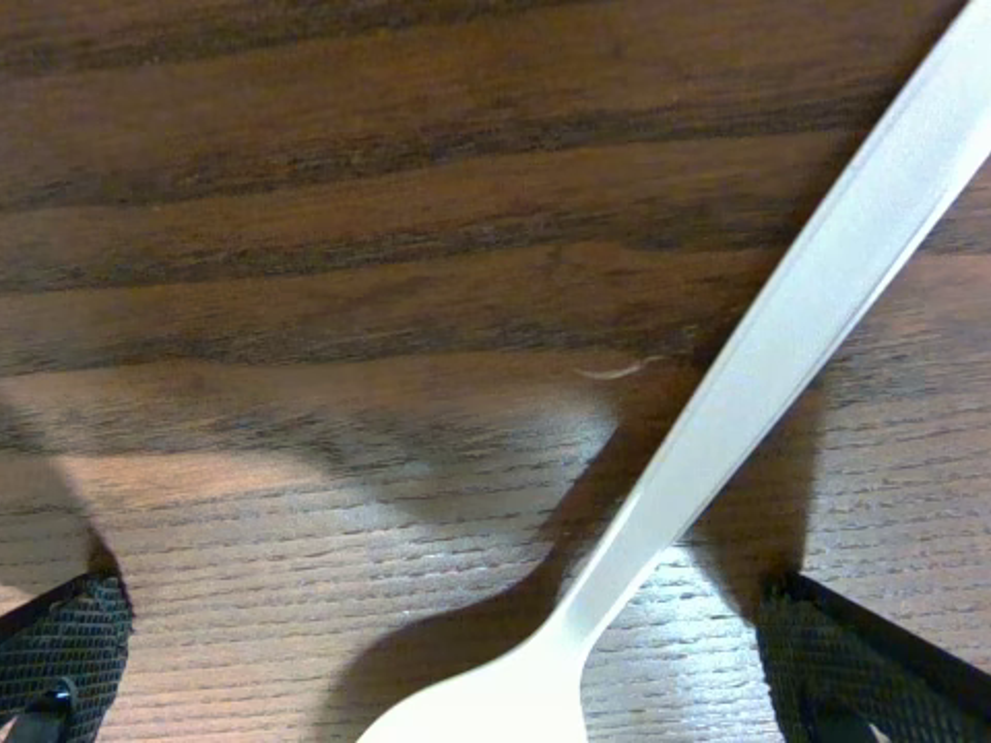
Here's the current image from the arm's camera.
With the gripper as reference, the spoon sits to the right.
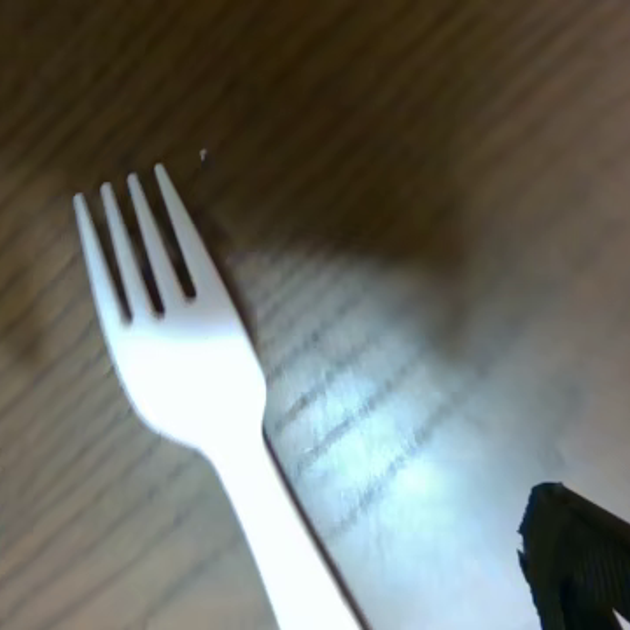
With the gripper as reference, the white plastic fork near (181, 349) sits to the left.
